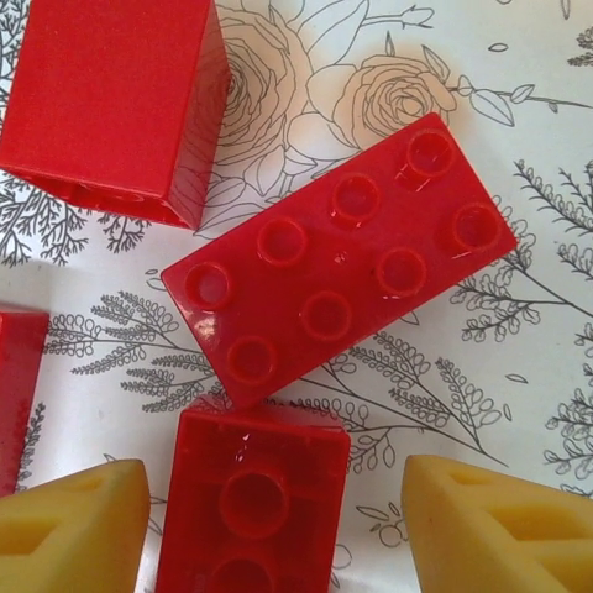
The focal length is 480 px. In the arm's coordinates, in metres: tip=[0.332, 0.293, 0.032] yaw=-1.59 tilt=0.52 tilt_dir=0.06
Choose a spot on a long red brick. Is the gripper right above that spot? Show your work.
Long red brick: at (347, 253)
Where the gripper would land: (276, 479)
Error right in the picture ≈ 0.015 m
Error up in the picture ≈ 0.043 m
Picture right, in the arm's axes = (cos(yaw), sin(yaw)) = (cos(-1.59), sin(-1.59)) = (-0.019, -1.000)
Picture up, in the arm's axes = (-sin(yaw), cos(yaw)) = (1.000, -0.019)
Move = error right · picture right + error up · picture up = 0.015 · (-0.019, -1.000) + 0.043 · (1.000, -0.019) = (0.043, -0.016) m
New position = tip + move = (0.332, 0.293) + (0.043, -0.016) = (0.375, 0.277) m
Distance to move = √(0.043² + (-0.016)²) = 0.046 m
Lined up (within 0.02 m)? 0.046 ≥ 0.02, so no
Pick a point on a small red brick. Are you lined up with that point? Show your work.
Small red brick: at (255, 507)
Where the gripper would land: (276, 479)
Error right in the picture ≈ -0.004 m
Error up in the picture ≈ -0.004 m
Picture right, in the arm's axes = (cos(yaw), sin(yaw)) = (cos(-1.59), sin(-1.59)) = (-0.019, -1.000)
Picture up, in the arm's axes = (-sin(yaw), cos(yaw)) = (1.000, -0.019)
Move = error right · picture right + error up · picture up = -0.004 · (-0.019, -1.000) + (-0.004) · (1.000, -0.019) = (-0.004, 0.004) m
New position = tip + move = (0.332, 0.293) + (-0.004, 0.004) = (0.328, 0.297) m
Distance to move = √((-0.004)² + 0.004²) = 0.006 m
Lined up (within 0.02 m)? 0.006 < 0.02, so yes
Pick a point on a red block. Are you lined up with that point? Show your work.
Red block: at (113, 99)
Where the gripper would land: (276, 479)
Error right in the picture ≈ -0.026 m
Error up in the picture ≈ 0.070 m
Picture right, in the arm's axes = (cos(yaw), sin(yaw)) = (cos(-1.59), sin(-1.59)) = (-0.019, -1.000)
Picture up, in the arm's axes = (-sin(yaw), cos(yaw)) = (1.000, -0.019)
Move = error right · picture right + error up · picture up = -0.026 · (-0.019, -1.000) + 0.070 · (1.000, -0.019) = (0.070, 0.025) m
New position = tip + move = (0.332, 0.293) + (0.070, 0.025) = (0.402, 0.318) m
Distance to move = √(0.070² + 0.025²) = 0.074 m
Lined up (within 0.02 m)? 0.074 ≥ 0.02, so no
